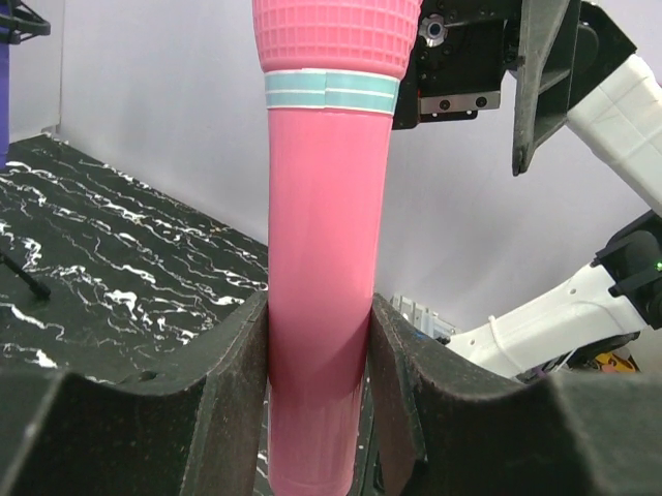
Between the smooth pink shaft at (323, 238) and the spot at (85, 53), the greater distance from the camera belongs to the spot at (85, 53).
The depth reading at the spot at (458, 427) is 2.0 in.
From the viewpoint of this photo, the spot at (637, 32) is 20.2 in away.
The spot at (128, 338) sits 19.9 in from the camera.
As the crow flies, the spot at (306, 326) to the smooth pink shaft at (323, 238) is 1.1 in.
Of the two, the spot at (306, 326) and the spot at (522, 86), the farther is the spot at (522, 86).
